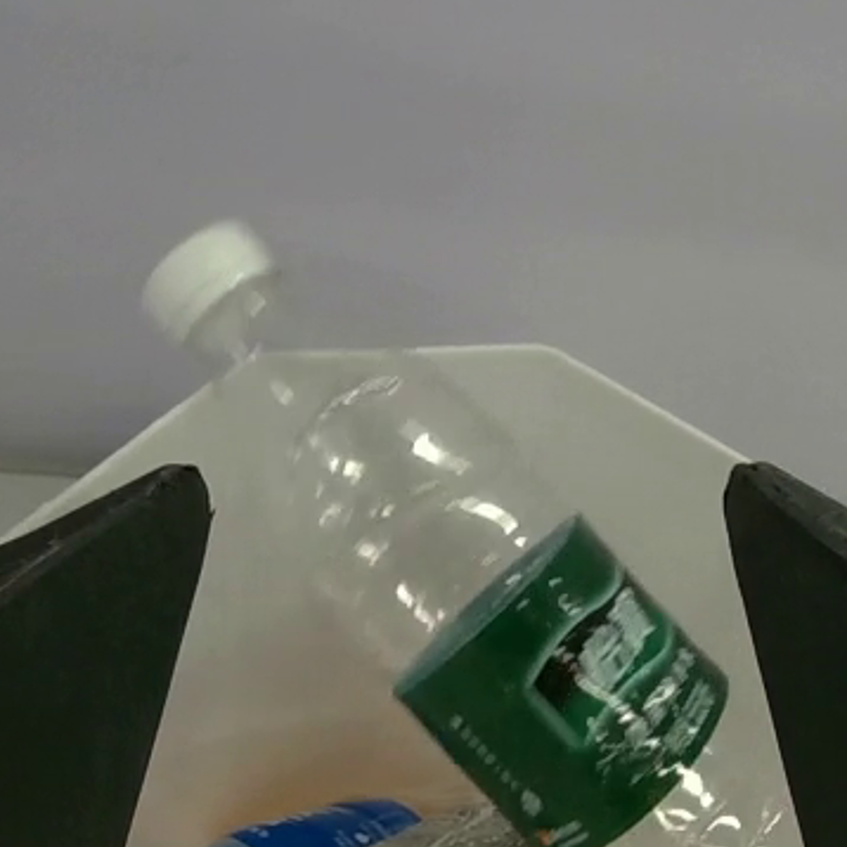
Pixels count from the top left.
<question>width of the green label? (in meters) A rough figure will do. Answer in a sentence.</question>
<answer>A grasp on the green label requires a jaw opening of about 0.06 m.</answer>
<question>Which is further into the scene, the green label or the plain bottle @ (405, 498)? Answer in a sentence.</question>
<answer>Of the green label and the plain bottle @ (405, 498), the more distant from the viewpoint is the plain bottle.</answer>
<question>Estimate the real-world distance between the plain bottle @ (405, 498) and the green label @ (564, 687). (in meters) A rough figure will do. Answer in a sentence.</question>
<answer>Going straight from the plain bottle @ (405, 498) to the green label @ (564, 687) covers 0.10 m.</answer>
